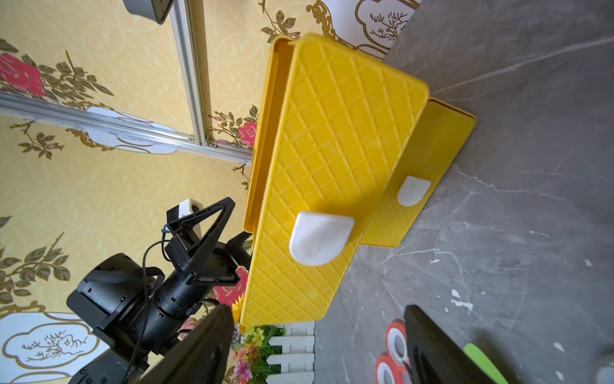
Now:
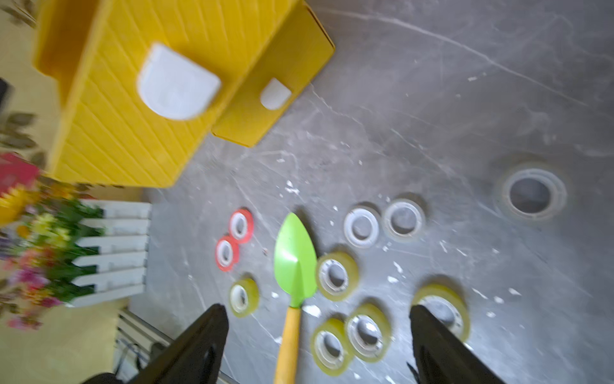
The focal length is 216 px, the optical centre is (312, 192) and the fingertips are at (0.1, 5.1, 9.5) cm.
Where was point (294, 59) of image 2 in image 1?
[426, 149]
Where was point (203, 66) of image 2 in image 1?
[338, 214]
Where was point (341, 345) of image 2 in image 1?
out of view
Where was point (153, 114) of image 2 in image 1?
[303, 265]
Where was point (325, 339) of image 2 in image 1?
out of view
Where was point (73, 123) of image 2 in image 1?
[251, 283]
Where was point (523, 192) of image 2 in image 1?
out of view
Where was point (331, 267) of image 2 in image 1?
out of view
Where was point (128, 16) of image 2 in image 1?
[279, 199]
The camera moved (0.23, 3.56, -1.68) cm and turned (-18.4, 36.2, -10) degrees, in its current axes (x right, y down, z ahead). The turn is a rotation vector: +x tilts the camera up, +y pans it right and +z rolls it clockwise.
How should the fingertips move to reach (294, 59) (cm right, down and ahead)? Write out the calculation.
Match in image 1: (426, 149)
Lens distortion: small, but non-square pixels can throw off triangulation
Depth ≈ 26.3 cm
Right of the camera ≈ -2.3 cm
Down from the camera ≈ -15.2 cm
Offset = (right, down, depth) - fingertips = (-2.3, -15.2, 26.3) - (0.1, 5.1, 9.5) = (-2.4, -20.3, 16.8) cm
Would closing now pinch that exact spot? no
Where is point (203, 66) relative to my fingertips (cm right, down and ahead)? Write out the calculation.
Match in image 1: (338, 214)
Lens distortion: small, but non-square pixels can throw off triangulation
Depth ≈ 12.9 cm
Right of the camera ≈ -6.6 cm
Down from the camera ≈ -7.0 cm
Offset = (right, down, depth) - fingertips = (-6.6, -7.0, 12.9) - (0.1, 5.1, 9.5) = (-6.7, -12.1, 3.4) cm
Would closing now pinch that exact spot? no
